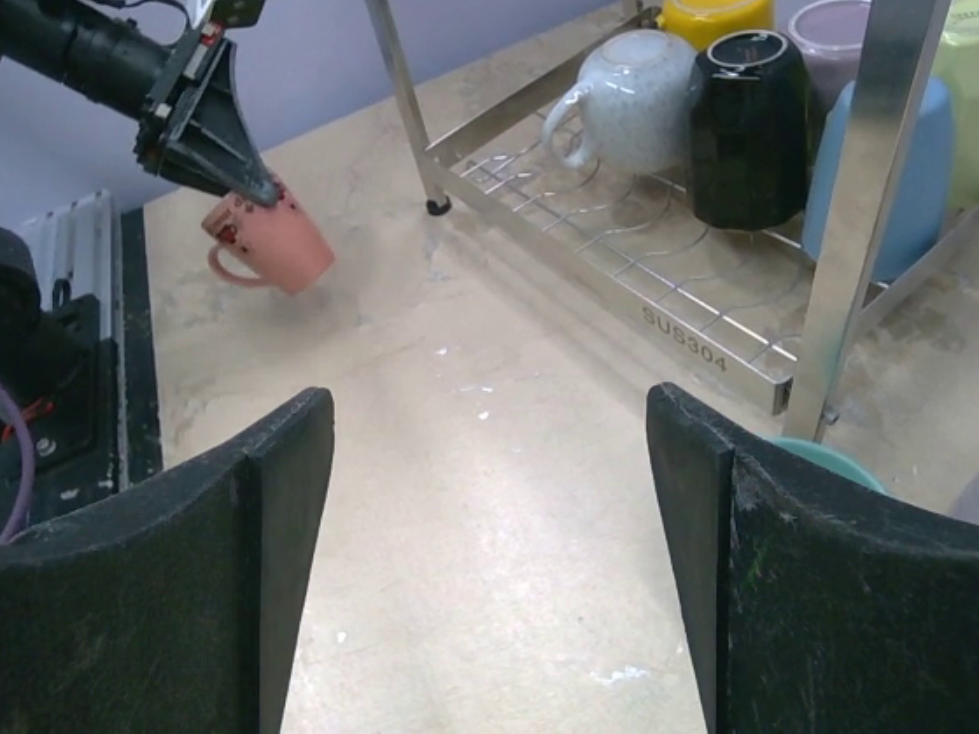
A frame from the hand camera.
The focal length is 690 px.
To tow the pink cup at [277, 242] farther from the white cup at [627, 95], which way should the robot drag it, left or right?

left

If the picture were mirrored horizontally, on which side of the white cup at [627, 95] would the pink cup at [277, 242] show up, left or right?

right

